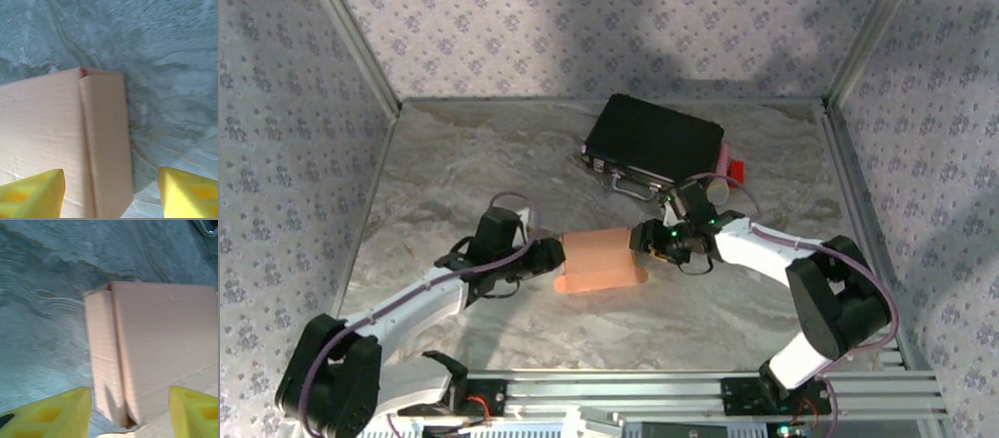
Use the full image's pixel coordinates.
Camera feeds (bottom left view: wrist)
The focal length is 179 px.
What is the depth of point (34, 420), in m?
0.07
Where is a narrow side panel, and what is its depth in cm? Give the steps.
Location: (101, 356)
Opposite edges: (97, 290), (112, 421)
Span in the image = sqrt((112 - 97)**2 + (421 - 290)**2) = 132 px
True span ~ 10.0 cm
Distance = focal length * true span / span in the image = 179 * 10.0 / 132 = 13.6 cm
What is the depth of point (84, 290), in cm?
15.6
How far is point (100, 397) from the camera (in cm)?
14.9
